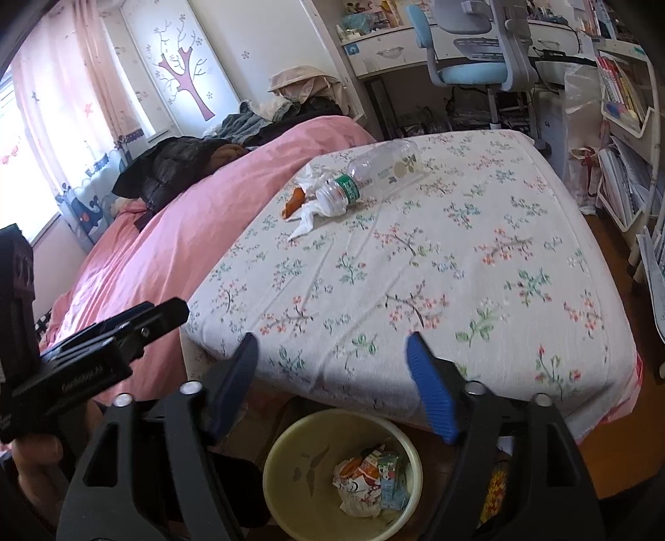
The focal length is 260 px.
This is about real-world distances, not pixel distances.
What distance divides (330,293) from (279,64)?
1.322 metres

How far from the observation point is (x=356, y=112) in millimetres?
1043

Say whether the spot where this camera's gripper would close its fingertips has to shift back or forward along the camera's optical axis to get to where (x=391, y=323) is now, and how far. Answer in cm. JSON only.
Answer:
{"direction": "forward", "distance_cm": 6.0}

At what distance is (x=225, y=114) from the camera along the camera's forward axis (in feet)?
4.136

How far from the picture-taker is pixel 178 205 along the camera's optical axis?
66.2 cm

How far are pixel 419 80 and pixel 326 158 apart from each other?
1.318 meters

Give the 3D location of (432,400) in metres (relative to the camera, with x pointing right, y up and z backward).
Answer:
(0.036, -0.046, -0.077)

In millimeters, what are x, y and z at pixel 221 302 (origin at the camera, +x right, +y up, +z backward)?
(-134, -39, -292)

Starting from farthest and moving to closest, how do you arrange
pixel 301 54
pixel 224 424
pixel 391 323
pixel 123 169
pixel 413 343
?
pixel 123 169 → pixel 301 54 → pixel 391 323 → pixel 413 343 → pixel 224 424

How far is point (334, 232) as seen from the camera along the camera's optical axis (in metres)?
0.316

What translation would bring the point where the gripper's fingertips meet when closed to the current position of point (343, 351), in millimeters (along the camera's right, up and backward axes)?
(8, -24, -57)

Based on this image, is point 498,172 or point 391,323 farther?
point 498,172

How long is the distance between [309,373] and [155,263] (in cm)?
36.5

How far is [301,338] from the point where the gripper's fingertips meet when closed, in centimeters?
8.8

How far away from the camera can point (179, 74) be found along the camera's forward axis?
107.3 centimetres

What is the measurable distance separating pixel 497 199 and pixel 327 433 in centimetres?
41.6

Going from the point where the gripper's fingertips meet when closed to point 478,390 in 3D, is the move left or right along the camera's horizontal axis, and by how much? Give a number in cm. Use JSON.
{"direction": "right", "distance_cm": 4.8}

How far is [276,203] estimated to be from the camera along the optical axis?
46.0cm

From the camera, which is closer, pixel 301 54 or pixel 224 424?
pixel 224 424

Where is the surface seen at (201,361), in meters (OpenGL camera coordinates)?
(-0.186, -0.130, -0.319)

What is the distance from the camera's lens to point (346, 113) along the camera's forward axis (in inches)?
40.51

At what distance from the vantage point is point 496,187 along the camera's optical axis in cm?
26.0

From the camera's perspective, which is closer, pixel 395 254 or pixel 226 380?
pixel 226 380

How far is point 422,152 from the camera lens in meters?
0.405

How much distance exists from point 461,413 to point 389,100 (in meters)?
1.826

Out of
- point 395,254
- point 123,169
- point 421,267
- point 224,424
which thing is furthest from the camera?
point 123,169

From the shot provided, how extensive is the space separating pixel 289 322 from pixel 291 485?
299mm
